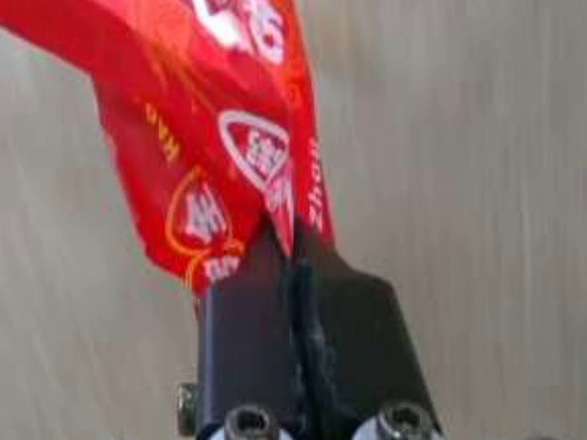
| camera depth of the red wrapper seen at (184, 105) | 134 mm. |
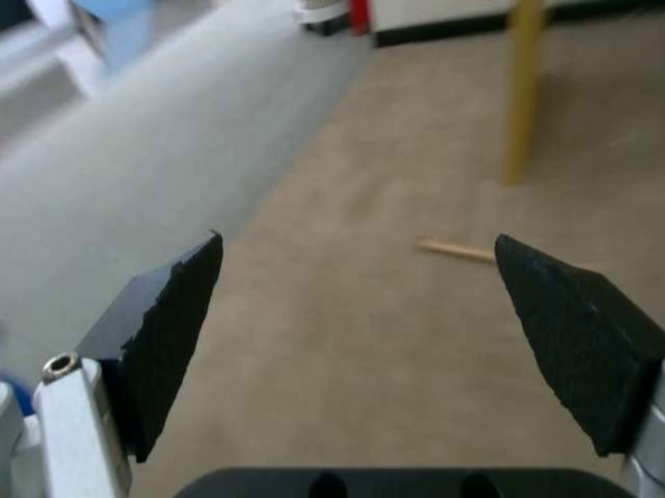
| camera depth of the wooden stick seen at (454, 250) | 578 mm. |
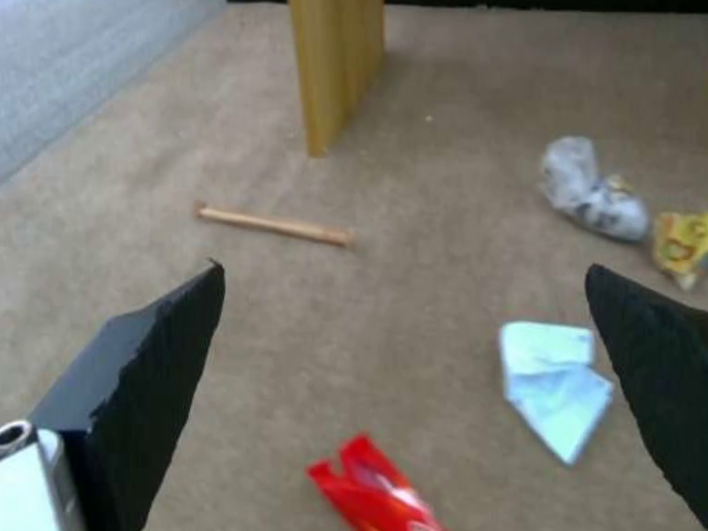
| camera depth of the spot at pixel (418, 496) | 365 mm. |
